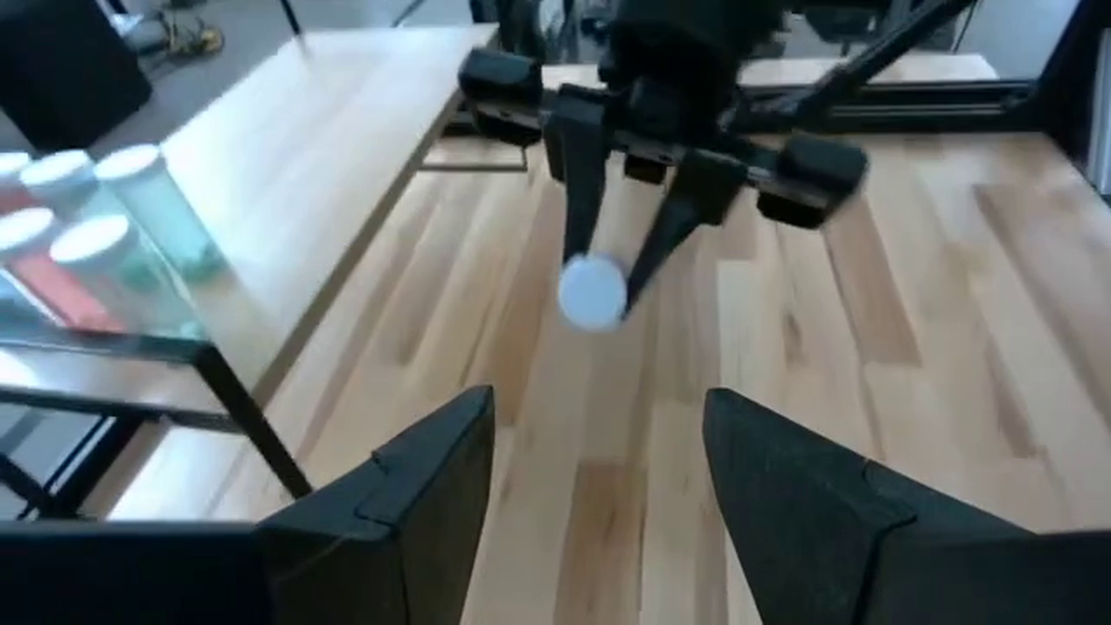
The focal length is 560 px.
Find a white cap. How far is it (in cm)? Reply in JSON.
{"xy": [592, 278], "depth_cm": 25.8}
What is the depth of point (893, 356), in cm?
37.8
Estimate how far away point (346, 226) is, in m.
0.295
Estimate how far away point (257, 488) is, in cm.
35.8
